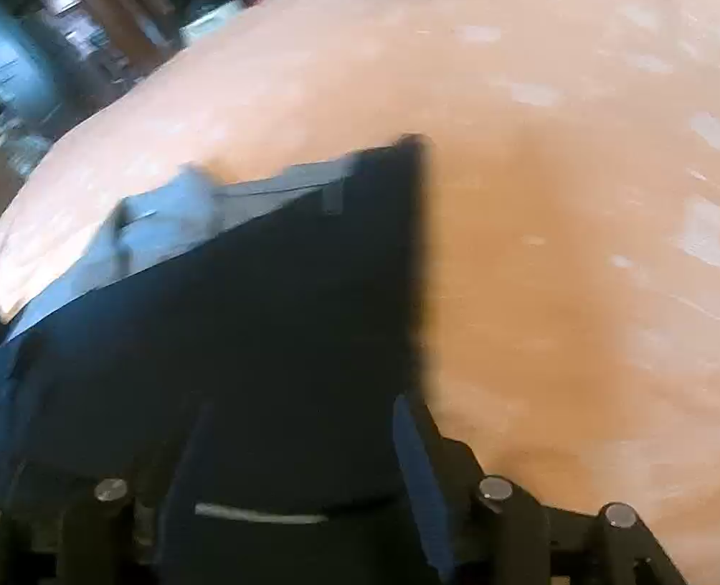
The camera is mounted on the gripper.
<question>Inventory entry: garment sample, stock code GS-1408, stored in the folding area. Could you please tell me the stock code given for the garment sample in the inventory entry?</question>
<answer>GS-1408</answer>
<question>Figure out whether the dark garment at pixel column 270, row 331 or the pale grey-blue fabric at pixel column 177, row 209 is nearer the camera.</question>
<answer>dark garment</answer>
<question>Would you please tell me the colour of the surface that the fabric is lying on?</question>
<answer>Orange-tan with pale patches</answer>
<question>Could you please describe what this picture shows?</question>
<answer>A gripper's dark jaws are over a piece of dark fabric with a paler grey-blue part along its far edge, lying on an orange-tan surface with pale patches, with a blurry cluttered background at the top left.</answer>
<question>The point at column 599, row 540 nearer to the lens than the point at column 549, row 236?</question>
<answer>Yes.</answer>
